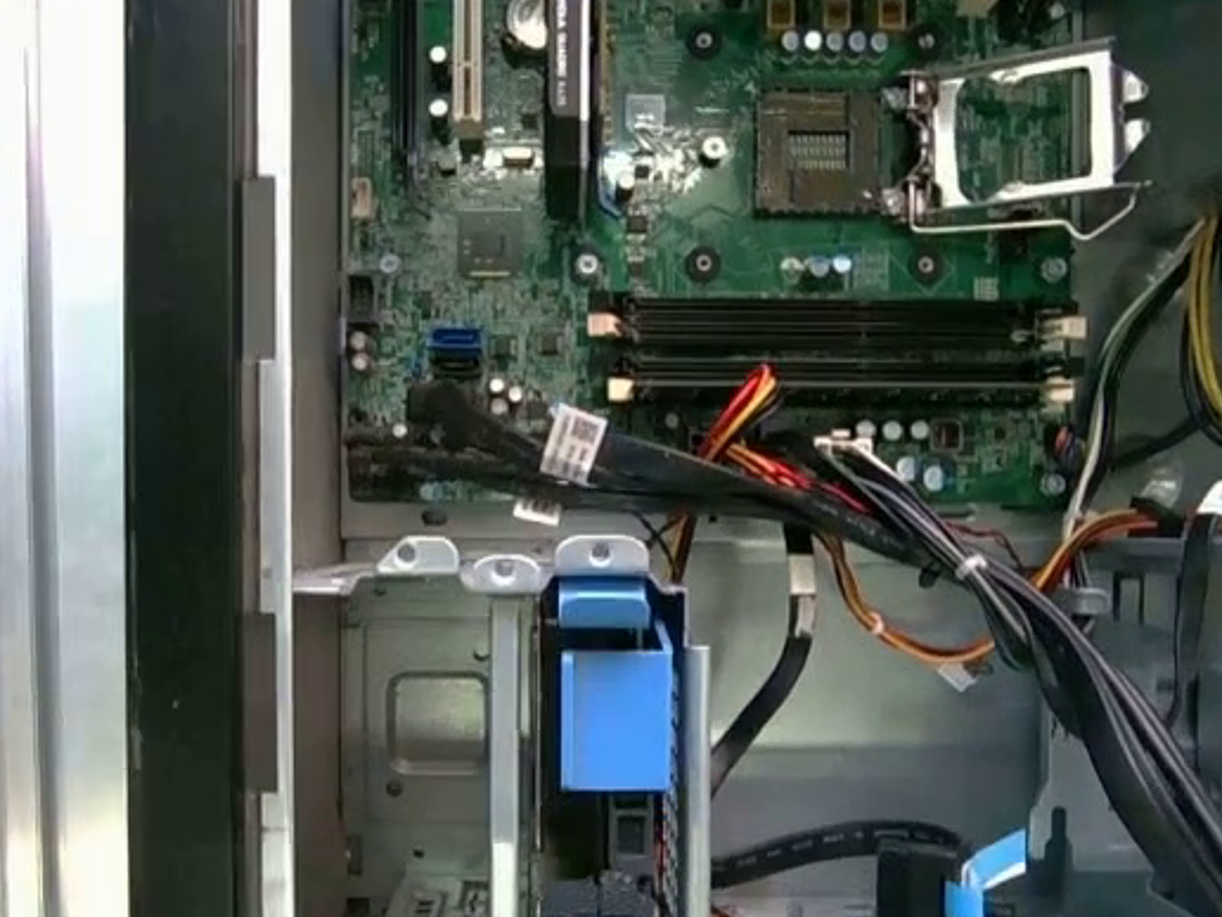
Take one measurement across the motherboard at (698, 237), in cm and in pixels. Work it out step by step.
Physical span ≈ 24.2 cm
Edge pixels: (347, 235), (1069, 240)
Apparent span = √((1069 − 347)² + (240 − 235)²) = 722 px
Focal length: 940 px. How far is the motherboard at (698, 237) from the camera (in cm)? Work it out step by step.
Distance from the camera = focal length × physical span / apparent span = 940 × 24.2 / 722 = 31.5 cm
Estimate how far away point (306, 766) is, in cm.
27.9
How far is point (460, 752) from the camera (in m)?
0.33
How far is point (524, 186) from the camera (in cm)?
31.3
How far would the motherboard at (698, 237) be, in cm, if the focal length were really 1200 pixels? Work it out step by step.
Distance from the camera = focal length × physical span / apparent span = 1200 × 24.2 / 722 = 40.2 cm
